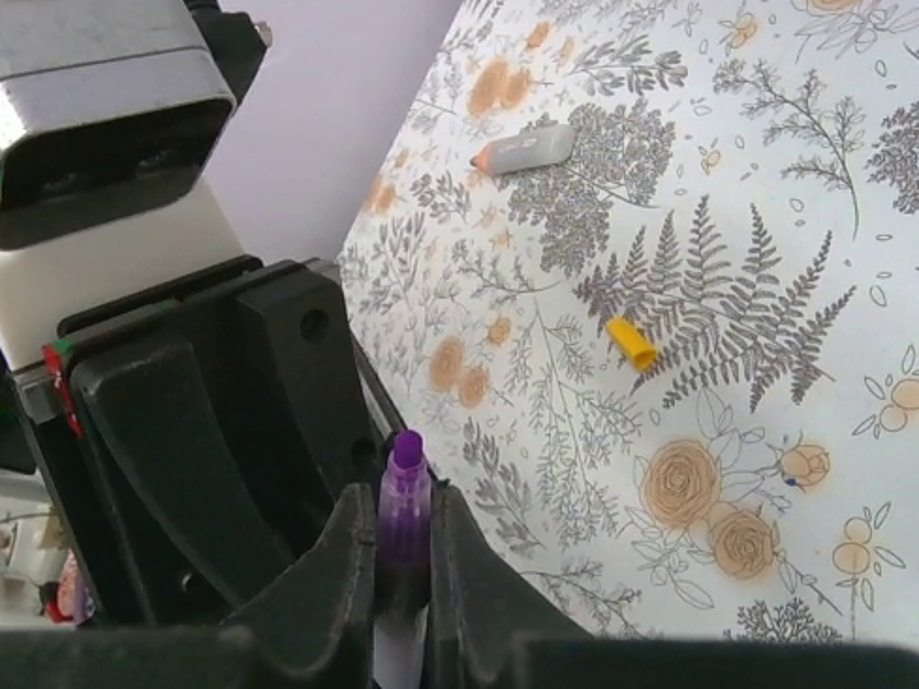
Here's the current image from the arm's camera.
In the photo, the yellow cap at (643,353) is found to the right of the gripper.
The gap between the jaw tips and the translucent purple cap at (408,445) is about 0.8 inches.
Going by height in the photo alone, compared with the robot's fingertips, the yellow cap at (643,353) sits higher.
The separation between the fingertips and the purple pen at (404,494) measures 0.7 inches.
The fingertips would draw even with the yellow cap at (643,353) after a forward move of 6.6 inches.
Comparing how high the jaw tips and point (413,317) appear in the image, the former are lower.
